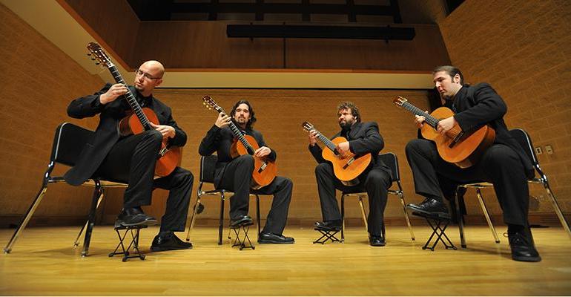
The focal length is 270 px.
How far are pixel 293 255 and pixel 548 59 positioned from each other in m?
3.53

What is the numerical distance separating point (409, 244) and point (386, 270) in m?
1.08

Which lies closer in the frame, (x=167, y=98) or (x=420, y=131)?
(x=420, y=131)

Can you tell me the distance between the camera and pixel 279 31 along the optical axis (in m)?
4.71

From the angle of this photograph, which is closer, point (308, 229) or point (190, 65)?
point (308, 229)

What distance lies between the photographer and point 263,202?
487 cm

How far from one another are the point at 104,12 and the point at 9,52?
130 cm

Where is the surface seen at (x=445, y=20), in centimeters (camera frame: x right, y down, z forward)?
(224, -179, 383)

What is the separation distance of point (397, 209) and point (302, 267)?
14.0ft

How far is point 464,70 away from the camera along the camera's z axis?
386 cm

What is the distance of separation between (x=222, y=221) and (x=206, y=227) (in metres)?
2.31

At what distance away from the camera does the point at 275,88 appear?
544 centimetres

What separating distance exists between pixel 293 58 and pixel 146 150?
12.4 ft

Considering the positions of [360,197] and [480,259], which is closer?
[480,259]

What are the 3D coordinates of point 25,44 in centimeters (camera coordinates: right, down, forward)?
(-321, -129, 337)

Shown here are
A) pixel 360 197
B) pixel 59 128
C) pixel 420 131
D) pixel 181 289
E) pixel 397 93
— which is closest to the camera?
pixel 181 289

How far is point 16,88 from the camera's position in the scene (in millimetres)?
3227

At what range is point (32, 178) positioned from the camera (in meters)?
3.46

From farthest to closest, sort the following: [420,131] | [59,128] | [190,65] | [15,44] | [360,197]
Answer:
1. [190,65]
2. [15,44]
3. [360,197]
4. [420,131]
5. [59,128]

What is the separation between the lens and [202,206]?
4781 mm

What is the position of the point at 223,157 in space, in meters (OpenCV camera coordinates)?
(-0.54, 0.08, 2.37)

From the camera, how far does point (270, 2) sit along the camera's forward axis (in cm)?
569

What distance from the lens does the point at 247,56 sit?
15.6ft
